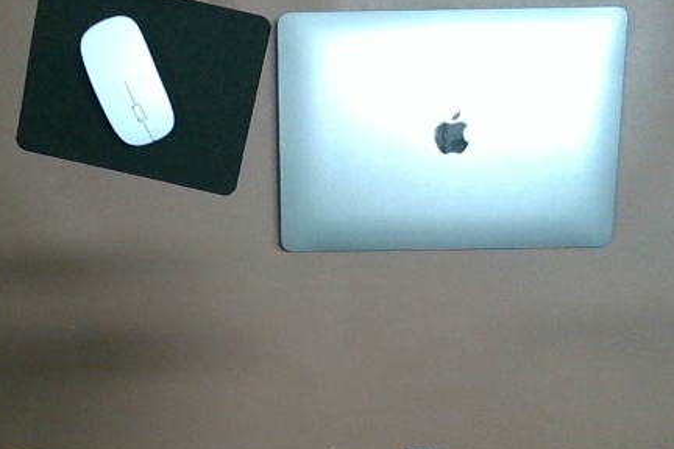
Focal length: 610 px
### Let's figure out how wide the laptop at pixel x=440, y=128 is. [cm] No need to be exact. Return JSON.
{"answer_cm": 21}

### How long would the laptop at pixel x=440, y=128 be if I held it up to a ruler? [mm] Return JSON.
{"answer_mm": 302}

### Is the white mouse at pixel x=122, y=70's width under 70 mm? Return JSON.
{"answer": true}

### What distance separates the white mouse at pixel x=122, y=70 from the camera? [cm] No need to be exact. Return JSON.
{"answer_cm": 52}

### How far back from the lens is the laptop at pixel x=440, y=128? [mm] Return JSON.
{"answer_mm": 537}

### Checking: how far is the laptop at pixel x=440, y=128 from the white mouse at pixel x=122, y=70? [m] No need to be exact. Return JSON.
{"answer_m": 0.28}

